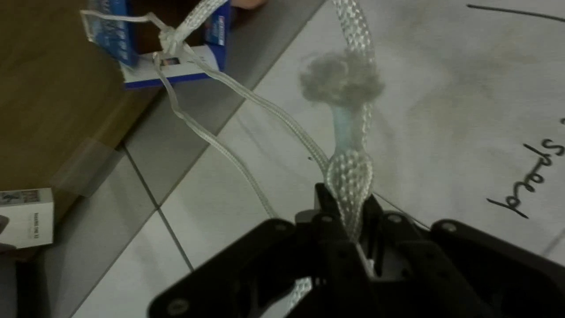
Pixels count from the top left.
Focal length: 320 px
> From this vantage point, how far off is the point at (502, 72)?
36.3 centimeters
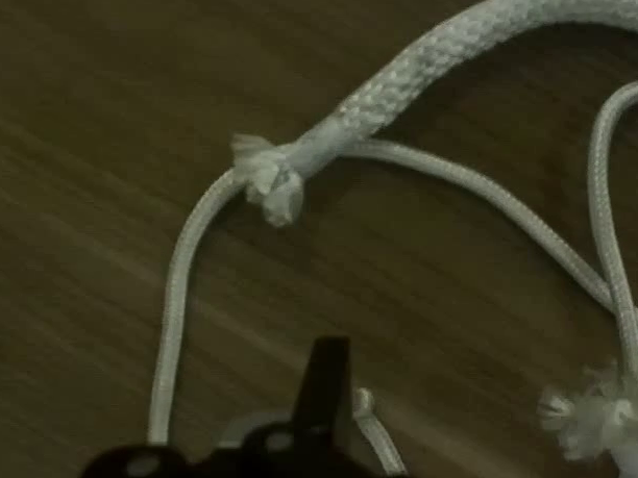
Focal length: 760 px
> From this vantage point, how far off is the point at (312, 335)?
26.7 centimeters
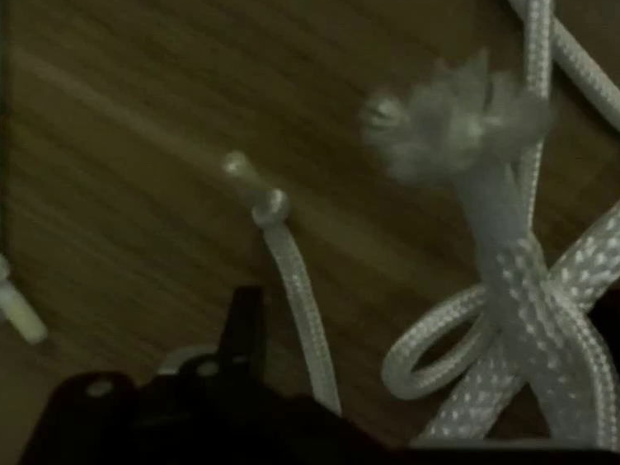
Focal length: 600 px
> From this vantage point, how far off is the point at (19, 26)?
15.9 centimeters
